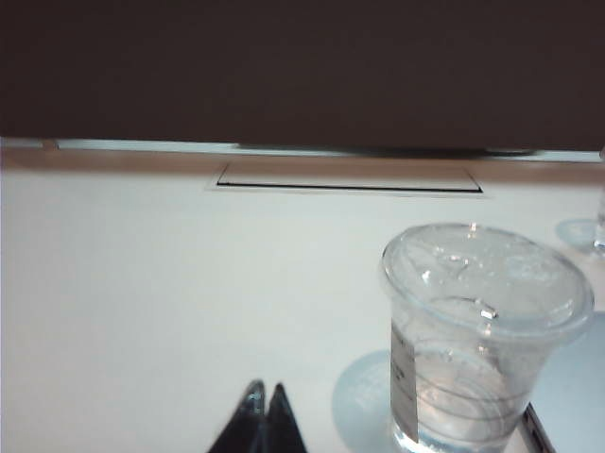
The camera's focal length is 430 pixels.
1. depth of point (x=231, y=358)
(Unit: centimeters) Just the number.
32.7
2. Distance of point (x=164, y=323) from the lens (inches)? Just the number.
14.3
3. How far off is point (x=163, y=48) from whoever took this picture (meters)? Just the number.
0.678
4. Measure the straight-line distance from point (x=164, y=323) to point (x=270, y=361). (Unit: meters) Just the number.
0.104
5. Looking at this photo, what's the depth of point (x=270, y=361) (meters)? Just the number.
0.324
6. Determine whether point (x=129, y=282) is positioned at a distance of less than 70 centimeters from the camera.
yes
